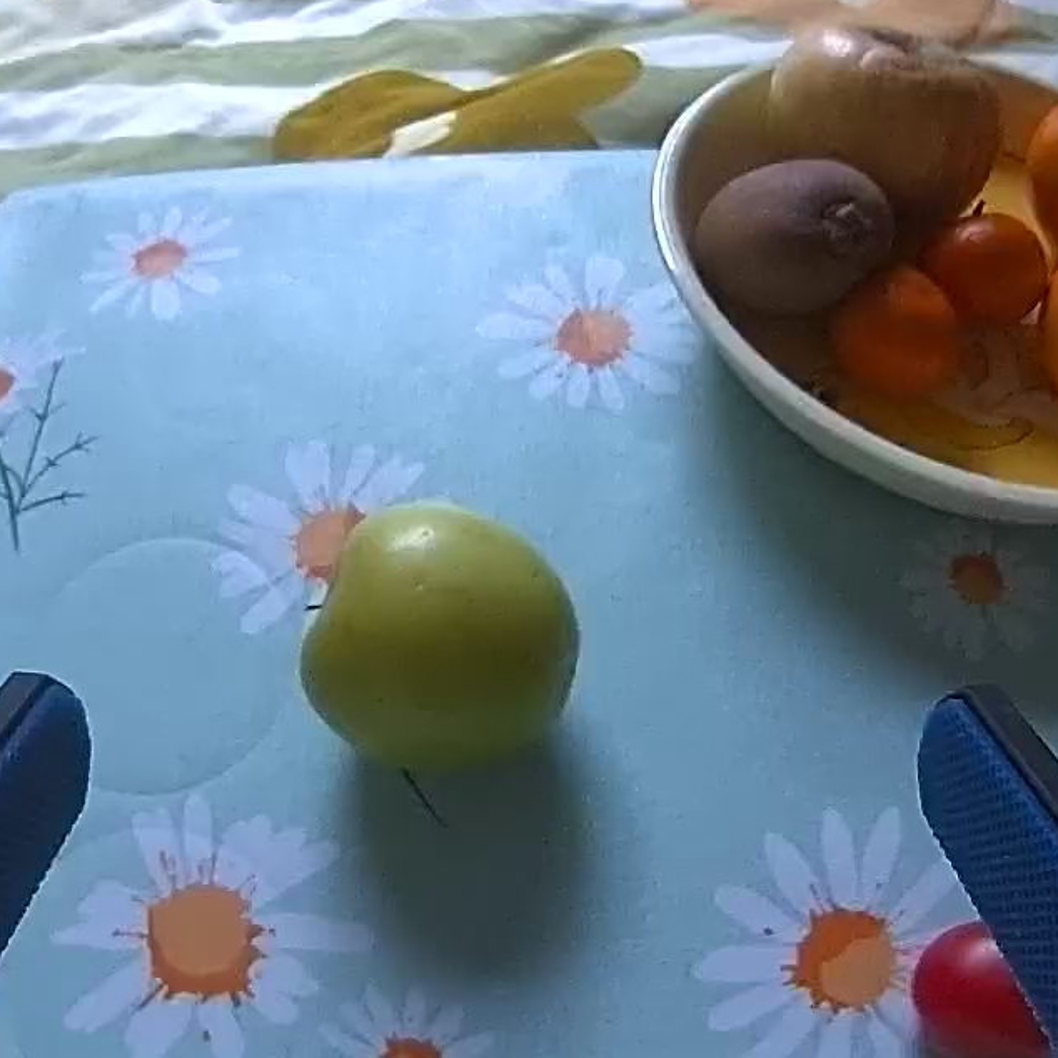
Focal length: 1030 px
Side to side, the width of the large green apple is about 52 mm.
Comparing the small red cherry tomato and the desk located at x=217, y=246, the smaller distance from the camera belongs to the small red cherry tomato.
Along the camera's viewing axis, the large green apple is 185 mm out.
